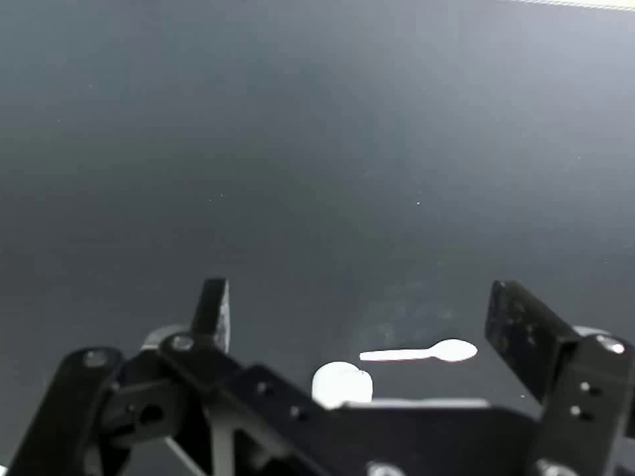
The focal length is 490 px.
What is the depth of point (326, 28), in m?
0.480
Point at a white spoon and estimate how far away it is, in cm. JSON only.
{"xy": [451, 351], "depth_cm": 64.0}
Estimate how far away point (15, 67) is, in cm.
50.2
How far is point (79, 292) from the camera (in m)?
0.615
